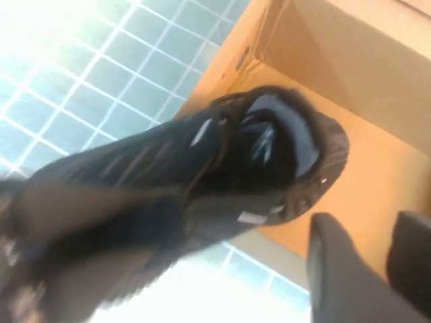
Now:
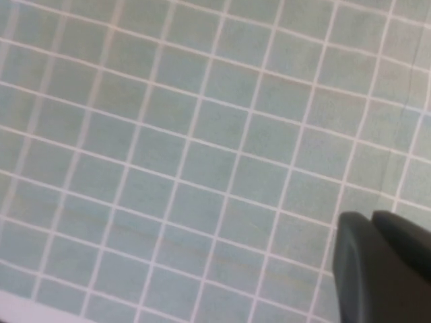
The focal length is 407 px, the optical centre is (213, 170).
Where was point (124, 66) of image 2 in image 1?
out of view
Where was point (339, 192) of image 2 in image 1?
out of view
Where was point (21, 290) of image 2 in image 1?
out of view
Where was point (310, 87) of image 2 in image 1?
out of view
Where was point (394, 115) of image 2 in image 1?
out of view
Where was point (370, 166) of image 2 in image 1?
out of view
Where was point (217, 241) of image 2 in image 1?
out of view
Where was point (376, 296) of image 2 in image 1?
on the gripper
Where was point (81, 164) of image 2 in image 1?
out of view
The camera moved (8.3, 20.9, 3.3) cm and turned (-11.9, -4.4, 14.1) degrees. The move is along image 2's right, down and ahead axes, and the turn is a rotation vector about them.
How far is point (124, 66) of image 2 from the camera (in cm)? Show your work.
Same point in image 1: out of view, so can't triangulate
Depth ≈ 39.7 cm
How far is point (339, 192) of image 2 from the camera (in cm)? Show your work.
Same point in image 1: out of view, so can't triangulate
Depth ≈ 37.7 cm
